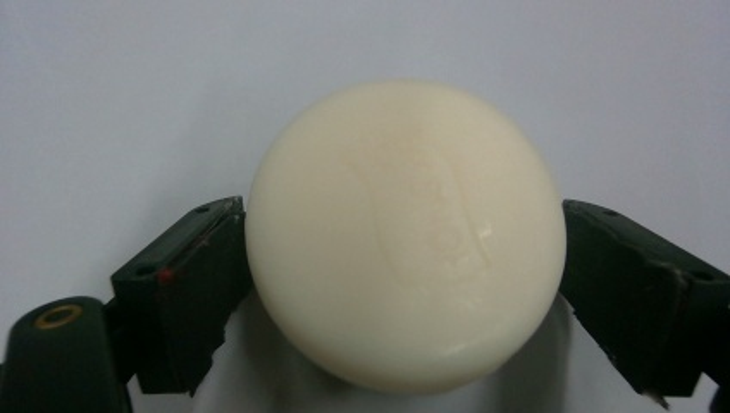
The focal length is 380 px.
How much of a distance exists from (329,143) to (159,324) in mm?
45

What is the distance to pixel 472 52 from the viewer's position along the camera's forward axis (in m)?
0.135

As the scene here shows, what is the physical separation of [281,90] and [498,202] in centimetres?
8.8

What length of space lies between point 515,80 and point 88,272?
14.8 centimetres

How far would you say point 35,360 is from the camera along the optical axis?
5.2 cm

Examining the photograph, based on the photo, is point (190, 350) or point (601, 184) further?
point (601, 184)

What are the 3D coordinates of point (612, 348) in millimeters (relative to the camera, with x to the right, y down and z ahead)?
(49, 28, 73)

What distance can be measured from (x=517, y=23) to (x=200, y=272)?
5.49 inches

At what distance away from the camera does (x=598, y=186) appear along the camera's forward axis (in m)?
0.116

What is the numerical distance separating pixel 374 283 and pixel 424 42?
104mm

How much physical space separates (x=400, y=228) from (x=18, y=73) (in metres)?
0.152

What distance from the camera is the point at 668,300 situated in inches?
2.43

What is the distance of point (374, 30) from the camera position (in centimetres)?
14.0

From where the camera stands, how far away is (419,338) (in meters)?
0.064

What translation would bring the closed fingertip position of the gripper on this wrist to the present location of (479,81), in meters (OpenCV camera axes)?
(0.030, -0.051, 0.017)

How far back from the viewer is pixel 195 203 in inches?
4.45

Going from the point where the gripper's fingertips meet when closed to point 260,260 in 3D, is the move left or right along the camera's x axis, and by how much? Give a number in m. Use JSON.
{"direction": "left", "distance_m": 0.029}

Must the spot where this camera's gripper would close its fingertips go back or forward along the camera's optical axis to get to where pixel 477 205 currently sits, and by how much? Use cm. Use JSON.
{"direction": "back", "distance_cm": 4.1}

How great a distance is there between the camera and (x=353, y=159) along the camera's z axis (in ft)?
0.249

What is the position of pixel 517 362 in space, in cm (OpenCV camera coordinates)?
(4.0, 4.1, 9.7)

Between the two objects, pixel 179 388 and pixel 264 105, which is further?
pixel 264 105

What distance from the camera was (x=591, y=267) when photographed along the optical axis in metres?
0.079

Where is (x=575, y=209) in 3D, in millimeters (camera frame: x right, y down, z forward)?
(48, 1, 85)

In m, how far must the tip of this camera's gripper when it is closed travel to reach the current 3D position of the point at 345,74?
0.059

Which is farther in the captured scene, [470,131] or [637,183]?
[637,183]
